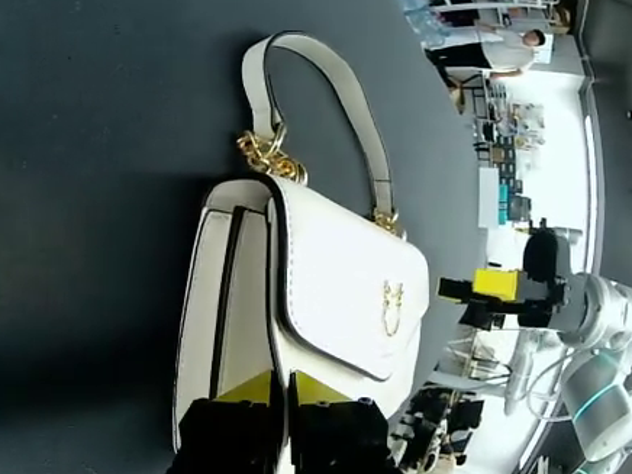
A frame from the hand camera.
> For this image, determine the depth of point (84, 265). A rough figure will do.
3 in.
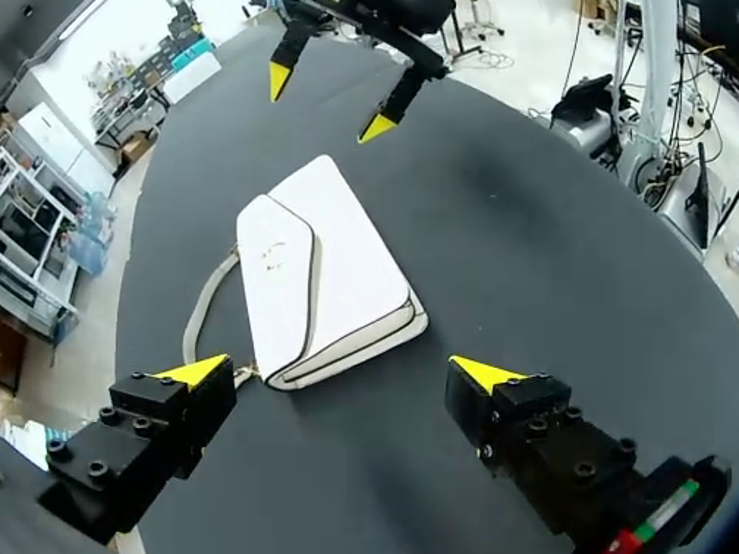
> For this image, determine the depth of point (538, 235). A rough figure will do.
10 in.
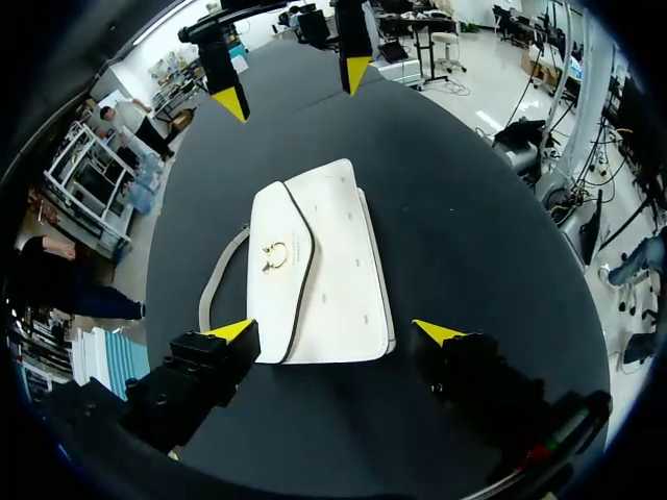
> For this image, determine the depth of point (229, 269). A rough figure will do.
11 in.
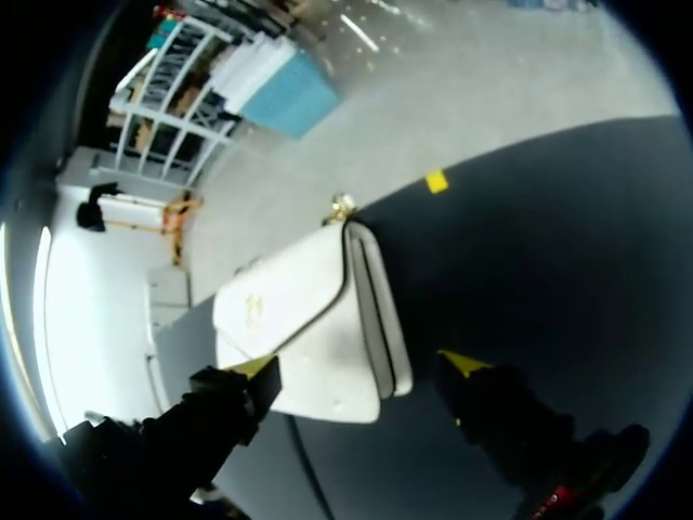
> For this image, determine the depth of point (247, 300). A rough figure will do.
7 in.
